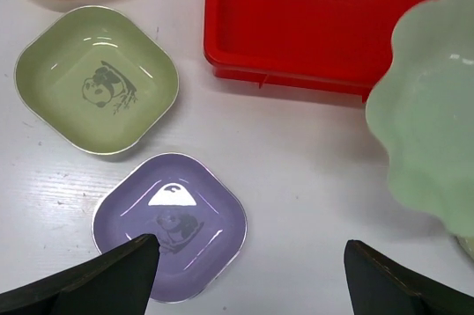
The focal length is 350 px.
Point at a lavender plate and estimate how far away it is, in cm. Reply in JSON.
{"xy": [172, 200], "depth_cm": 40.4}
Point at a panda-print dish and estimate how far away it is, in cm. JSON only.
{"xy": [92, 76], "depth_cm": 39.1}
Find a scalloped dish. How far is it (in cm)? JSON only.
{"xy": [455, 109], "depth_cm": 32.5}
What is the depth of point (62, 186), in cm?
37.8
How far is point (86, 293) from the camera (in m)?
0.092
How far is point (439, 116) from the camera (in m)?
0.326
